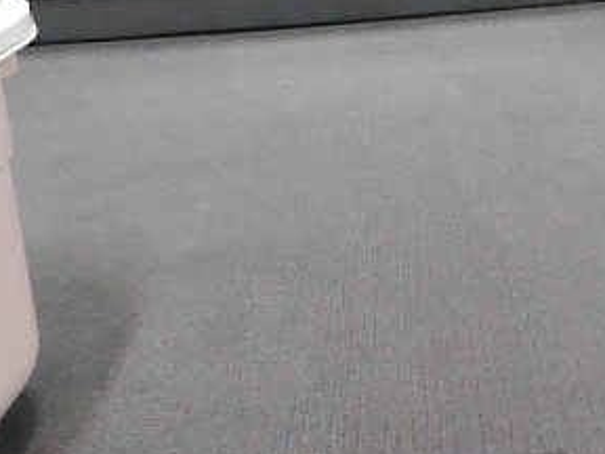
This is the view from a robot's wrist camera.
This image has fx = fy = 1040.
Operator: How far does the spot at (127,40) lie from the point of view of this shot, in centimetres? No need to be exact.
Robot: That's 96 centimetres.
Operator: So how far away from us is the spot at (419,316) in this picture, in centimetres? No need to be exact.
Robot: I'd say 44 centimetres.
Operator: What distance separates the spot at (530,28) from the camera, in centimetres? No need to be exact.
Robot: About 85 centimetres from the camera.
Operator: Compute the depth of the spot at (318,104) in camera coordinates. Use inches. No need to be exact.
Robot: 29 inches, roughly.
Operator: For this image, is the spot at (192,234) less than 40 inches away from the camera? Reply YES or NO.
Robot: YES
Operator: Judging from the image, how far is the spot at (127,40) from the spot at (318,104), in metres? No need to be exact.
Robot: Roughly 0.30 metres in a straight line.
